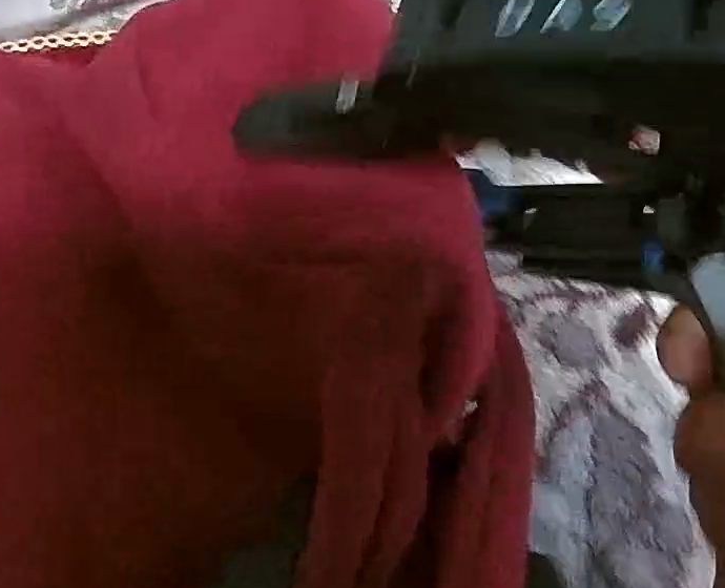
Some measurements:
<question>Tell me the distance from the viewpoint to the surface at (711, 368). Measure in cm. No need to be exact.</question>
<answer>approx. 11 cm</answer>
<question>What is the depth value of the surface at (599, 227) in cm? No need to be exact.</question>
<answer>approx. 16 cm</answer>
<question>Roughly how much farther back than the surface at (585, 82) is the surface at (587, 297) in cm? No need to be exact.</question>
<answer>approx. 17 cm</answer>
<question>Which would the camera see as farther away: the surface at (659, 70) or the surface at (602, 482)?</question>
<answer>the surface at (602, 482)</answer>
